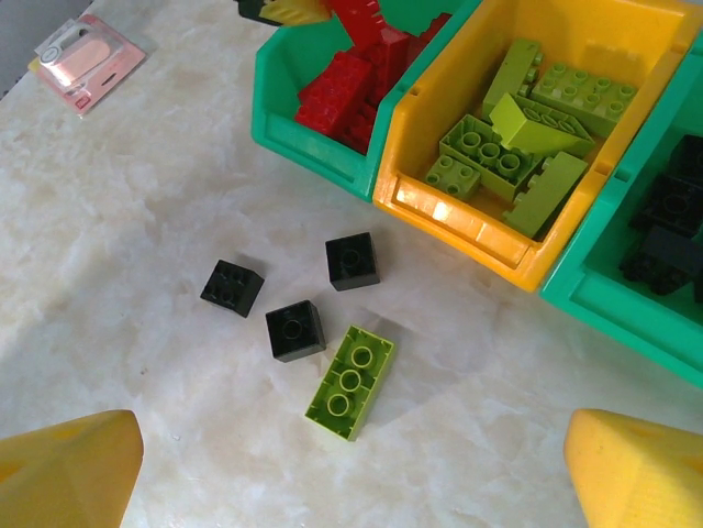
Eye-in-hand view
Question: With x growing to the right, is centre_x minus the orange-yellow container @ x=461, y=226's x greater than zero?
Answer: no

Question: If the gripper is at the image centre, which way, right or left, must it move in the image to reach the orange-yellow container @ x=461, y=226?
Answer: right

